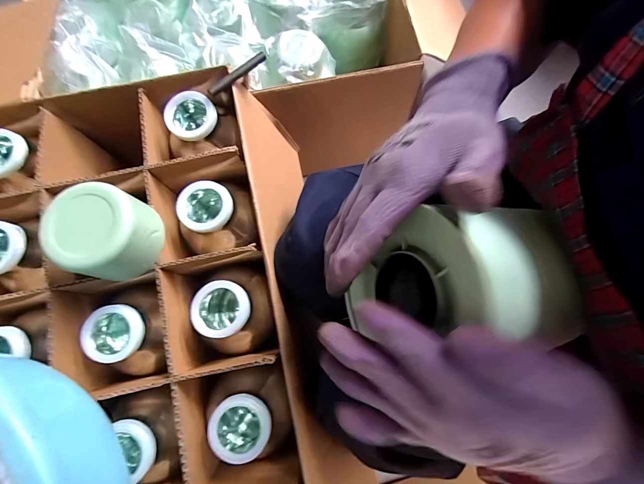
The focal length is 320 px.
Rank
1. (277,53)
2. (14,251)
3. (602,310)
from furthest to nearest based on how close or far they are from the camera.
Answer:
(277,53) > (14,251) > (602,310)

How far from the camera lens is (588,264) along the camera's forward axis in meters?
0.192

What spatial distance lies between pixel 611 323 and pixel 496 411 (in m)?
0.104

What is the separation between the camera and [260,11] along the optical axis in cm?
59.8

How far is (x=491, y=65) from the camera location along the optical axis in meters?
0.221

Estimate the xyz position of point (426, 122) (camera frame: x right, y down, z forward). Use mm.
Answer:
(69, -78, 209)

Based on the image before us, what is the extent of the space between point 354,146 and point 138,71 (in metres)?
0.459

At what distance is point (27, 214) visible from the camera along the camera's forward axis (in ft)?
1.302

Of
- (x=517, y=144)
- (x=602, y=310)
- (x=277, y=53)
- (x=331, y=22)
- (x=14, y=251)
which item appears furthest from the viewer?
(x=331, y=22)

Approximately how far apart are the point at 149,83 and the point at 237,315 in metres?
0.294

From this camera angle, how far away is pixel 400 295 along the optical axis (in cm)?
22.7

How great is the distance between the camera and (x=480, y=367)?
0.152m

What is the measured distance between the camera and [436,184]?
0.619 feet

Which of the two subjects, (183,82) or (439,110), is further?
(183,82)

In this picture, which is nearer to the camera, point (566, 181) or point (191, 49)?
point (566, 181)

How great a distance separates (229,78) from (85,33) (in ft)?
1.388

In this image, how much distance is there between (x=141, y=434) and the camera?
0.312 m

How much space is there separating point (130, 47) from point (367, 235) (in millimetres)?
613

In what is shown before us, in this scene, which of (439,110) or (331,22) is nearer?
(439,110)

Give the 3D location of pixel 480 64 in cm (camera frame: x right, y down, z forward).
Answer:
(11.1, -12.4, 22.3)

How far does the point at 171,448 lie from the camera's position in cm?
34.0

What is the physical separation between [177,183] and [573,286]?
1.344ft

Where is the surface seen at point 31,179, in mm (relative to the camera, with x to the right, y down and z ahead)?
(-357, -76, 390)
